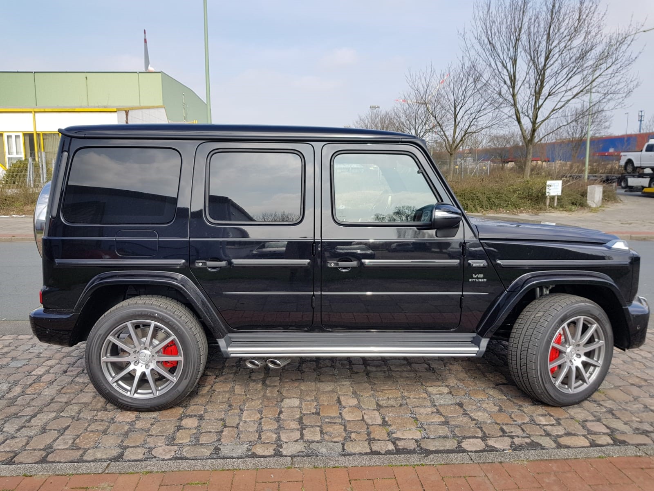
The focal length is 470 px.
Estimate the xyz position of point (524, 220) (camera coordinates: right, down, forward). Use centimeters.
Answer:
(195, -25, 467)

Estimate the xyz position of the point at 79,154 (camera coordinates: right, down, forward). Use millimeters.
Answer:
(-1736, -635, 3326)

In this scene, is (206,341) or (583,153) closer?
(206,341)

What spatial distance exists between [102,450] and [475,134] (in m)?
21.8

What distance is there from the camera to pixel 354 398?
11.7ft

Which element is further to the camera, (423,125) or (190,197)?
(423,125)

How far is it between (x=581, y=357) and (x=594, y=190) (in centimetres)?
1880

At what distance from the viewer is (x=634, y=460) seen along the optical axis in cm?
279

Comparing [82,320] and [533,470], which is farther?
[82,320]

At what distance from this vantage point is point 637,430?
3.11 metres

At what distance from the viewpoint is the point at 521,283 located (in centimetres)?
336

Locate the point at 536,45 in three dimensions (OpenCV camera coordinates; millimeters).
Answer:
(8127, -7778, 18438)

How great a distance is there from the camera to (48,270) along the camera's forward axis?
328cm

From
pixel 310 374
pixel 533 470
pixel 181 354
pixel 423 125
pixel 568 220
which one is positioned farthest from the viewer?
pixel 423 125

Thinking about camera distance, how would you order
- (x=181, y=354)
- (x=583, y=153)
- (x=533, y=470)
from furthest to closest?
(x=583, y=153)
(x=181, y=354)
(x=533, y=470)

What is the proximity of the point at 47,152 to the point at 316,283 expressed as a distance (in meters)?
23.2

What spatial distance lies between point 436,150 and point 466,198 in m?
5.57

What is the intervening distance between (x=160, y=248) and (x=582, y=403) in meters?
3.25

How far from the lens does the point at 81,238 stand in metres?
3.27

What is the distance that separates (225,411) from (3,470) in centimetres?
130

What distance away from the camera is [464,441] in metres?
2.98

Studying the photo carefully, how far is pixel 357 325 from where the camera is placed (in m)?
3.47

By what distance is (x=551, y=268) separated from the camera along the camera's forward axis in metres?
3.39
